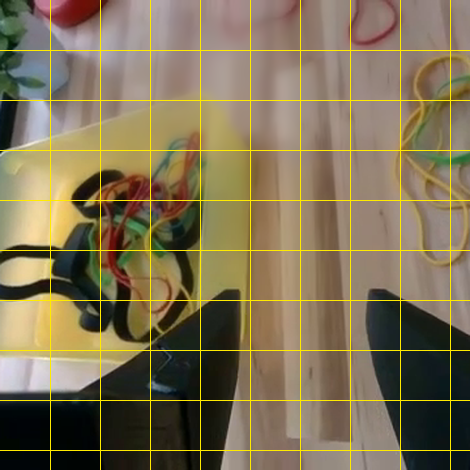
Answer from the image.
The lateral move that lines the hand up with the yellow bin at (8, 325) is 10.1 inches left.
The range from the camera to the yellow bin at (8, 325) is 15.3 inches.
